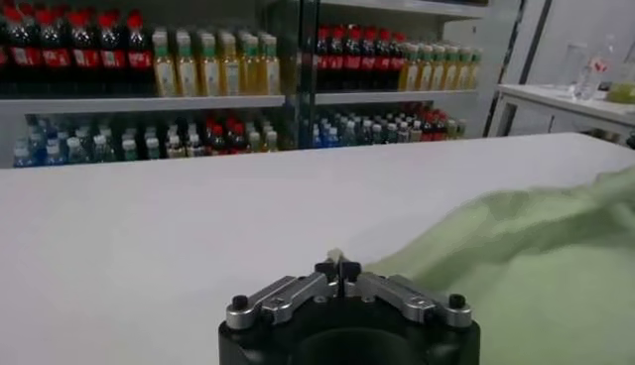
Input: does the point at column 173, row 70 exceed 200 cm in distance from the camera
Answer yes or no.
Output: No.
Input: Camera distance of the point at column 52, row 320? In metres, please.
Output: Depth: 0.248 m.
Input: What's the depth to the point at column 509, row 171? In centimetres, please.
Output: It's 57.2 cm away.
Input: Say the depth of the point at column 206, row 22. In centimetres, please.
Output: 132.6 cm from the camera.
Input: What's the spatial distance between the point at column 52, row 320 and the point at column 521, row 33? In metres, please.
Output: That's roughly 2.891 m.
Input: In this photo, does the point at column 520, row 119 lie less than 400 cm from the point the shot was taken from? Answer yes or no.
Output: Yes.
